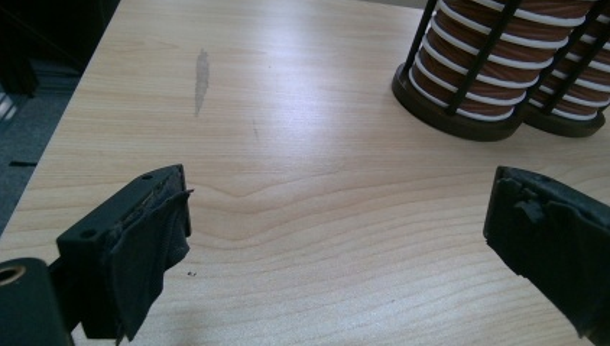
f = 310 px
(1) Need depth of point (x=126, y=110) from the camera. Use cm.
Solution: 19.3 centimeters
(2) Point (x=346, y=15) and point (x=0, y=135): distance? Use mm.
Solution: 1190 millimeters
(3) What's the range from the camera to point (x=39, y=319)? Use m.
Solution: 0.047 meters
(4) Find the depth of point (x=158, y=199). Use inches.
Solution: 3.0 inches
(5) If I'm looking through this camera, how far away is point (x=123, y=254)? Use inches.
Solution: 2.4 inches
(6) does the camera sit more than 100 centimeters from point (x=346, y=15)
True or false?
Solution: False
